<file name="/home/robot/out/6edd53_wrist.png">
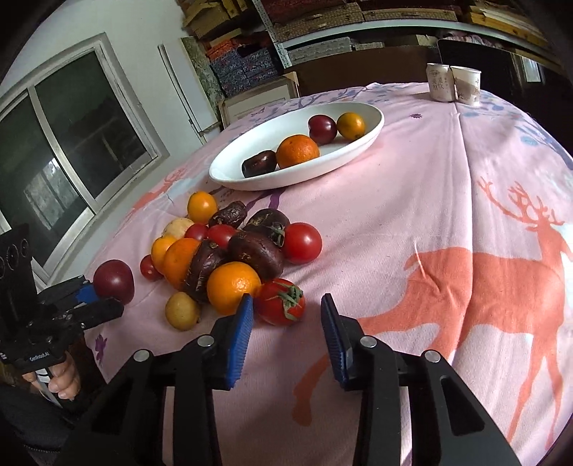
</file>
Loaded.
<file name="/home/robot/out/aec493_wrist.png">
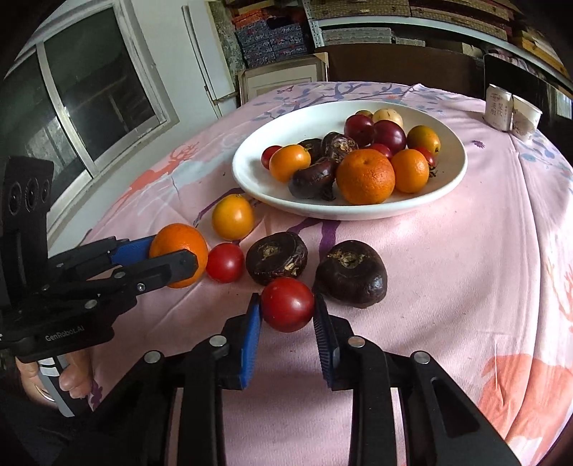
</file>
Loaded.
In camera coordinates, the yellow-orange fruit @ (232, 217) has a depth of 172 millimetres.
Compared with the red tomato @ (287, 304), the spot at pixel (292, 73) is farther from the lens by 924 millimetres.
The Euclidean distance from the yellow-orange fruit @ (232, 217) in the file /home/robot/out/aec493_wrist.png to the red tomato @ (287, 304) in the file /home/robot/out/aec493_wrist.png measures 95 millimetres.
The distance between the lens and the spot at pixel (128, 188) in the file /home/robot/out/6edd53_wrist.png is 1054 millimetres.
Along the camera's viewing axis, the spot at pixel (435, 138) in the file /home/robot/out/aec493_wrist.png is 168 millimetres out.
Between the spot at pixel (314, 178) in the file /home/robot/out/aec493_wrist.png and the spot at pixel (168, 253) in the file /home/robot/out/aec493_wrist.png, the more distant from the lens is the spot at pixel (314, 178) in the file /home/robot/out/aec493_wrist.png.
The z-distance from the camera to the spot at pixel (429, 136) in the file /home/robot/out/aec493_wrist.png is 169 millimetres.
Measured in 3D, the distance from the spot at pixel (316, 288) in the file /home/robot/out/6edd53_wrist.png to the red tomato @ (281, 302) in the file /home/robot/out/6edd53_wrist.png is 31 millimetres.
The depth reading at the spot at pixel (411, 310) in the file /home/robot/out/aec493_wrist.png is 116 millimetres.
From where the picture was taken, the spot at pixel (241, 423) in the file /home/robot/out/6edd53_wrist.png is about 83 millimetres away.
